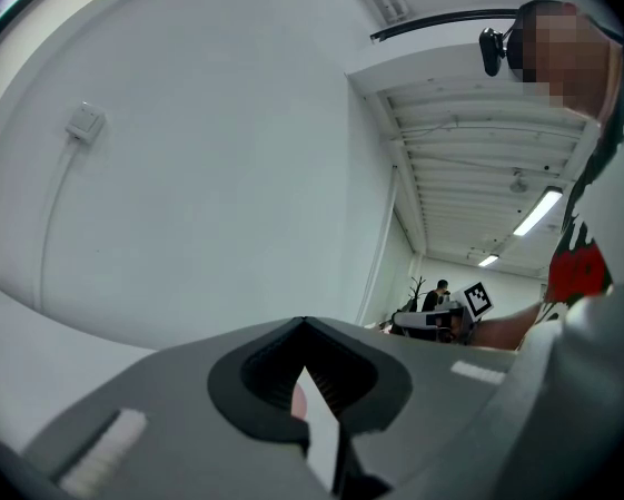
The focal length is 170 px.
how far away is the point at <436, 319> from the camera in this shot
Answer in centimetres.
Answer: 24.4
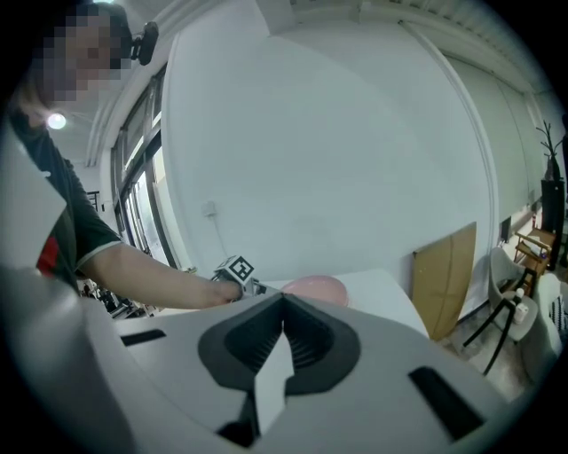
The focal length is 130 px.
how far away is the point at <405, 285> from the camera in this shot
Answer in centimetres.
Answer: 56.9
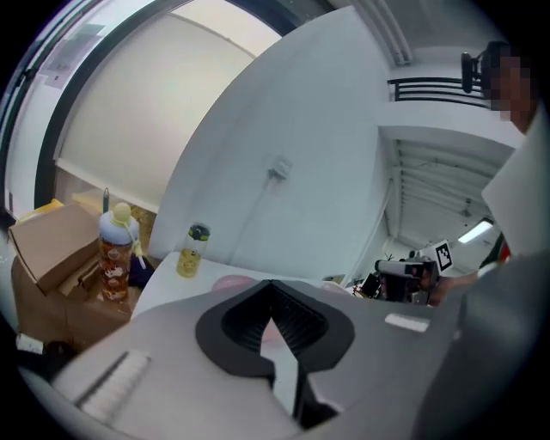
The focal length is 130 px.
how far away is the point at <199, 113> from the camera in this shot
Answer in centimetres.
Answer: 53.5
